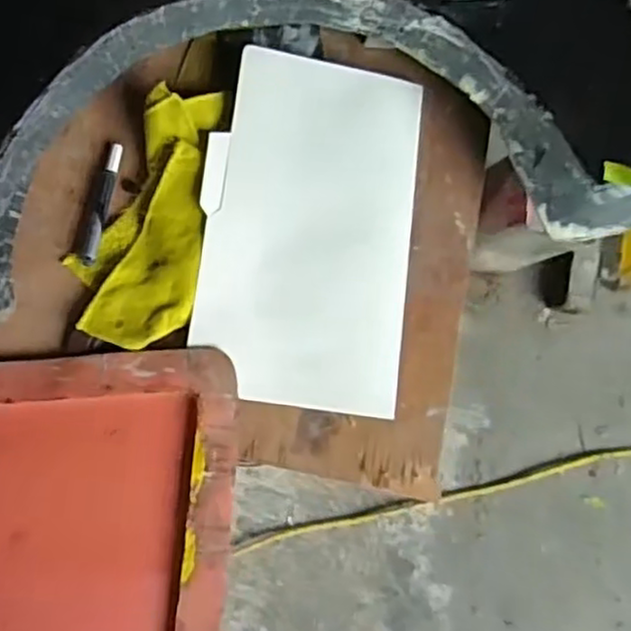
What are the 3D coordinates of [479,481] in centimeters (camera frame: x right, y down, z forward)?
(25.8, 27.9, 125.8)

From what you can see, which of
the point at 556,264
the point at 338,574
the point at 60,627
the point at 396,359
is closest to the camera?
the point at 60,627

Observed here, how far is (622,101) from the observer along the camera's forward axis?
782 millimetres

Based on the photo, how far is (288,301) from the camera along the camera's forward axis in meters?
0.72

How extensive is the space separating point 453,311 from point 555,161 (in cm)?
18.3

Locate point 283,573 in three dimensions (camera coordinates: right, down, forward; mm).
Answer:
(-64, 417, 1144)

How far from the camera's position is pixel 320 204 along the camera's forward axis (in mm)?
717

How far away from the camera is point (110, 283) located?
68.6cm

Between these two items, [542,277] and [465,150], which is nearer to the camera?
[465,150]

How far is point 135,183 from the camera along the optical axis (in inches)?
28.54

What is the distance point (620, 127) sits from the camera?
0.78 m

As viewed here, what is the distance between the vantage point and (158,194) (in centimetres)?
70.3

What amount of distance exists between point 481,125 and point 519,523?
0.73 meters

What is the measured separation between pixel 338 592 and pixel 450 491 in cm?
25.5

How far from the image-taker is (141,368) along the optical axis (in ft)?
2.23

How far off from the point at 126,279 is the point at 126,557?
0.28 metres

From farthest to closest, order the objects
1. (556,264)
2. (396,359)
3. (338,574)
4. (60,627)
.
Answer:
(556,264)
(338,574)
(396,359)
(60,627)

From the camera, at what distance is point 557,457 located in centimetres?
130.8

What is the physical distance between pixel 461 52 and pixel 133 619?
25.75 inches

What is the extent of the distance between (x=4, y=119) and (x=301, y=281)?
348 mm

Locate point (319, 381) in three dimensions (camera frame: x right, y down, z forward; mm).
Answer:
(-4, 68, 729)

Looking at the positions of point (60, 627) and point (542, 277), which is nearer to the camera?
point (60, 627)

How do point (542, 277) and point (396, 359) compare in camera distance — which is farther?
point (542, 277)
